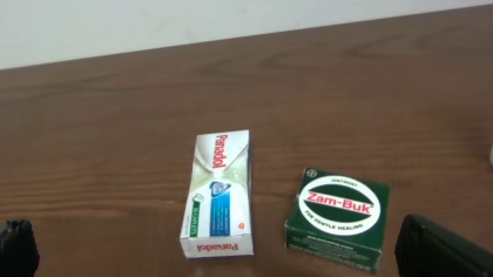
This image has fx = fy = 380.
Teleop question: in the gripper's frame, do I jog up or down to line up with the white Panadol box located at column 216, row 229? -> down
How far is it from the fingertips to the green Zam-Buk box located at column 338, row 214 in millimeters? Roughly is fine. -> 198
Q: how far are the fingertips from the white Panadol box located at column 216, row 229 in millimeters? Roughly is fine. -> 182
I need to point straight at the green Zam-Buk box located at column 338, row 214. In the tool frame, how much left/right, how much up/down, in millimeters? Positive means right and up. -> [93, -114]
